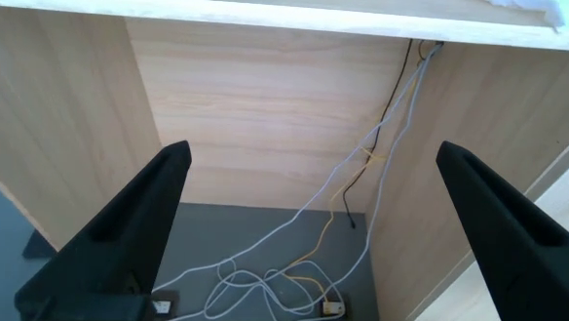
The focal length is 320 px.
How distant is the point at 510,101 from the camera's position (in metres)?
0.506

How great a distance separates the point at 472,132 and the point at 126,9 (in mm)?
582

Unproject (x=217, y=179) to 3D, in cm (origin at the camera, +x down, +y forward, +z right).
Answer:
(6.8, 116.8, -23.4)

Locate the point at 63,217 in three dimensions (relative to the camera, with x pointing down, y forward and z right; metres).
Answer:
(0.106, 0.623, -0.410)

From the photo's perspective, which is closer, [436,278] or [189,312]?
[436,278]

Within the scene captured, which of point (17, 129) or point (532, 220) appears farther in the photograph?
point (17, 129)

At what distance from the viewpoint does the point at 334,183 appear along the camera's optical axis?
1138 millimetres

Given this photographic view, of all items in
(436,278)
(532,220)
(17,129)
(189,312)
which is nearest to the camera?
(532,220)

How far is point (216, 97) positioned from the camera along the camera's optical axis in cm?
92.4

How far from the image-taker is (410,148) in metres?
0.864

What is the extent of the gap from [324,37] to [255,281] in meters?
0.769

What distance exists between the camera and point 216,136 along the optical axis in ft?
3.362

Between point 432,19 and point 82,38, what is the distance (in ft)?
2.136

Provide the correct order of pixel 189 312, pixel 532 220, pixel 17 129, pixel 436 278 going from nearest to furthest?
pixel 532 220 → pixel 17 129 → pixel 436 278 → pixel 189 312

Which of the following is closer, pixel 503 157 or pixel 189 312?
pixel 503 157

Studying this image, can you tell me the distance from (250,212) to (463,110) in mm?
826

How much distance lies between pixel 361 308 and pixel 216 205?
0.625 m

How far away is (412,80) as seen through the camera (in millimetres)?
817

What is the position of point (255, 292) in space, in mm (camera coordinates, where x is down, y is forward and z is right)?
(424, 1054, -91)

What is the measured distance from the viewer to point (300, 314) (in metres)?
1.013

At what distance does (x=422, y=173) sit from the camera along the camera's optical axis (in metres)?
0.789

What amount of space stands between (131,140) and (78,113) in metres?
0.216

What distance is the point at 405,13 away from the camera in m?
0.260
